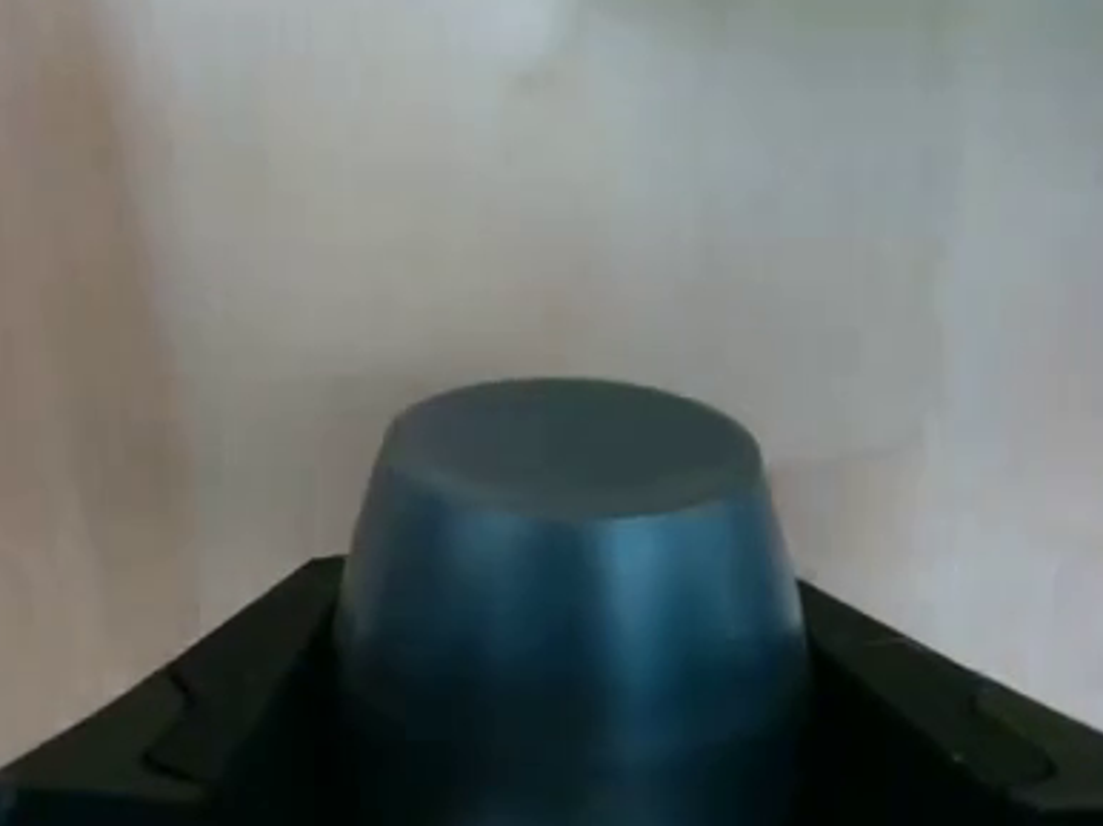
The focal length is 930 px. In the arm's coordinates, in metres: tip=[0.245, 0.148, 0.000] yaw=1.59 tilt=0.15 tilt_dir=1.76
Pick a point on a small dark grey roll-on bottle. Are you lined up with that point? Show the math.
Small dark grey roll-on bottle: pixel (575, 647)
Going straight down, the gripper lands at: (541, 591)
Offset right in the picture ≈ -0.007 m (measured parallel to the ground, though from here the point appears right of the landing spot)
Offset up in the picture ≈ 0.015 m (measured parallel to the ground, though from here the point appears below the landing spot)
Picture right, in the arm's axes = (cos(yaw), sin(yaw)) = (cos(1.59), sin(1.59)) = (-0.019, 1.000)
Picture up, in the arm's axes = (-sin(yaw), cos(yaw)) = (-1.000, -0.019)
Move = offset right * picture right + offset up * picture up = -0.007 * (-0.019, 1.000) + 0.015 * (-1.000, -0.019) = (-0.015, -0.007) m
New position = tip + move = (0.245, 0.148) + (-0.015, -0.007) = (0.230, 0.141) m
Length of the move = sqrt((-0.015)^2 + (-0.007)^2) = 0.017 m
Lined up (within 0.02 m)? 0.017 < 0.02, so yes
